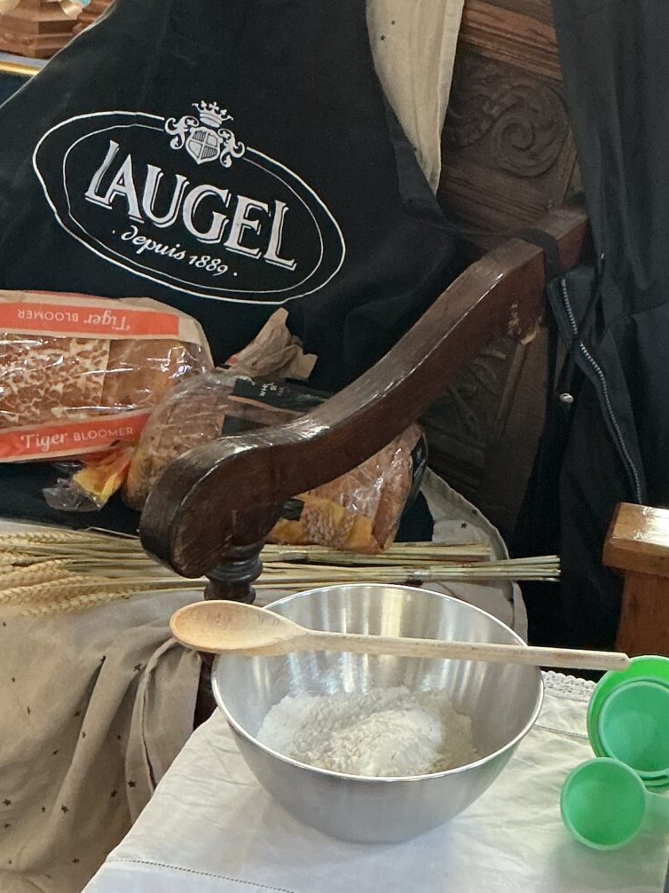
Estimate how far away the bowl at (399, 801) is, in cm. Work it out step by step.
Opposite edges: (214, 692), (543, 692)
True span ≈ 22.5 cm
Apparent span = 543 − 214 = 329 px
Focal length ≈ 1900 px
Depth = focal length × true span / apparent span = 1900 × 22.5 / 329 = 129.9 cm
